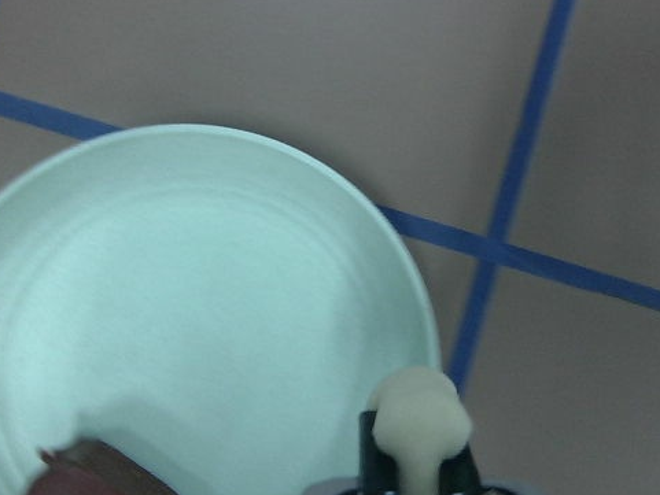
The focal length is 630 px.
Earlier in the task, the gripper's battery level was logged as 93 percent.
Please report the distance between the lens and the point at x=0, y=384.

25.9 cm.

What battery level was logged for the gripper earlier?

The gripper's battery level was logged as 93 percent.

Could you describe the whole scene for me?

A large, pale mint-coloured plate fills much of the left side, sitting on a grey-brown surface with two blue lines that cross on the right. A dark reddish-brown object pokes in at the bottom left, and a cream-coloured rounded tip on a black part appears at the bottom, probably belonging to the gripper. The image is rather dim and soft.

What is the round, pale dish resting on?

It is resting on a greyish surface marked with blue lines.

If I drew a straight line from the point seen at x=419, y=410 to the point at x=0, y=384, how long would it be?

19.0 cm.

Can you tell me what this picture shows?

It shows a close, slightly blurry view of a pale green-blue plate on a grey surface crossed by blue lines, with a dark reddish object and a cream-tipped gripper at the bottom.

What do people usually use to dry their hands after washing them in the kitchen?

A towel

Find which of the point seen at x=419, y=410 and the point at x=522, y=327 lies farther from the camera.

The point at x=522, y=327.

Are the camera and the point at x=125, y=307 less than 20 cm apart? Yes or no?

No.

